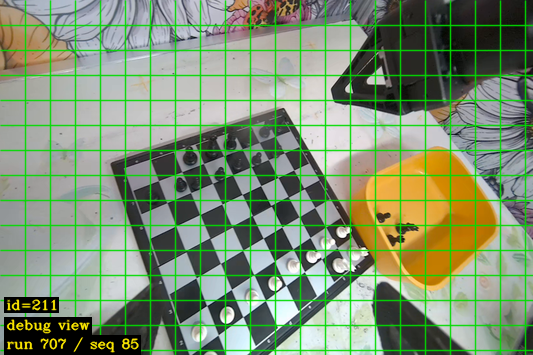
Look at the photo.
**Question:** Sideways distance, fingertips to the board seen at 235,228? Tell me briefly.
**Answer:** From here, 1.7 inches left.

